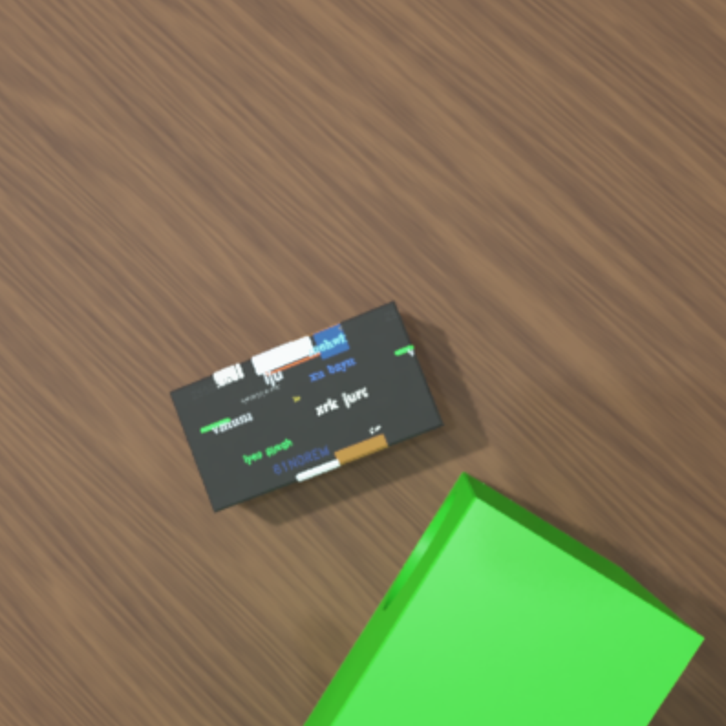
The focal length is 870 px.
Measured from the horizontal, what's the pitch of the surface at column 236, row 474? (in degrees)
about 0°
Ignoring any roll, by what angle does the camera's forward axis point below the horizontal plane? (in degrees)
about 84°
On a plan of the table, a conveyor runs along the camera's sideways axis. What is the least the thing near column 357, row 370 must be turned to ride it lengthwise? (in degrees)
about 21°
